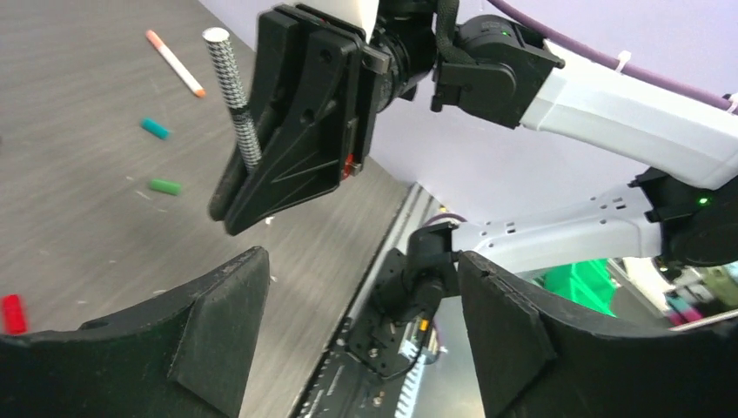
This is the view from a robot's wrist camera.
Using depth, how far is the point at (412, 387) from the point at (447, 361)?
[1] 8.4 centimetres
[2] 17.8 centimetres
1
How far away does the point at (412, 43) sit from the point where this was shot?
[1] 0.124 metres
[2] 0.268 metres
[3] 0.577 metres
2
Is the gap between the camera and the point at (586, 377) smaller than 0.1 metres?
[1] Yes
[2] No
1
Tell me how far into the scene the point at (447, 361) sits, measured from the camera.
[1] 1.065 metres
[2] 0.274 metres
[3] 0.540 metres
3
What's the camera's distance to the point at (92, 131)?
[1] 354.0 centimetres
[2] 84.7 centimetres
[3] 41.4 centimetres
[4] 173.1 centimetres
3
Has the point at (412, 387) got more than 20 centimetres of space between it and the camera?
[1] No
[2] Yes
2
